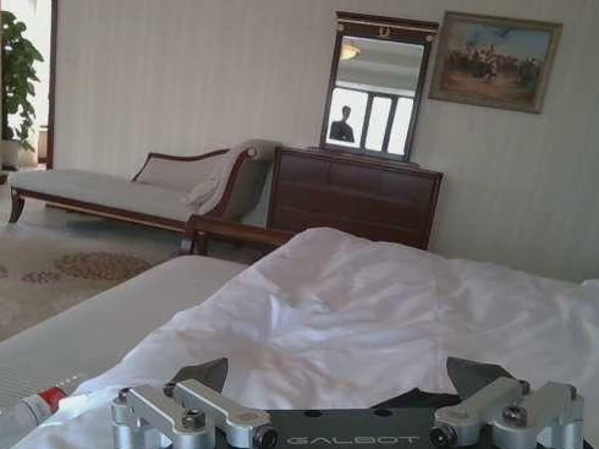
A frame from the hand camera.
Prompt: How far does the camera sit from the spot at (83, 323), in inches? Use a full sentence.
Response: Looking through the camera, the spot at (83, 323) is about 46.7 in away.

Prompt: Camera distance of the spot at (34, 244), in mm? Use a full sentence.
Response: The estimated depth of the spot at (34, 244) from the camera is 3172 mm.

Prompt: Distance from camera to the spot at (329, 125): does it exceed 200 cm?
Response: Yes

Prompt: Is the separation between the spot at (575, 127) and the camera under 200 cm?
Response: No

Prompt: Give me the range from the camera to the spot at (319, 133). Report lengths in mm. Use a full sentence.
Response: Along the camera's viewing axis, the spot at (319, 133) is 3725 mm out.

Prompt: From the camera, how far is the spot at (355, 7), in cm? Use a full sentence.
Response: The spot at (355, 7) lies at roughly 354.4 cm from the camera.

